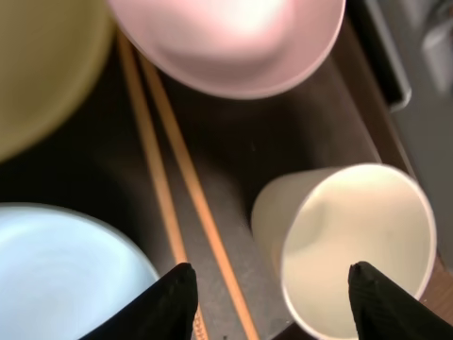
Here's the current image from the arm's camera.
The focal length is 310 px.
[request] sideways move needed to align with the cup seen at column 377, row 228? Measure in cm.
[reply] right: 6.0 cm
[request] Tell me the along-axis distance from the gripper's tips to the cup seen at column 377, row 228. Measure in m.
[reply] ~0.067 m
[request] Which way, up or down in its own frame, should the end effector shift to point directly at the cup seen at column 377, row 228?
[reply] down
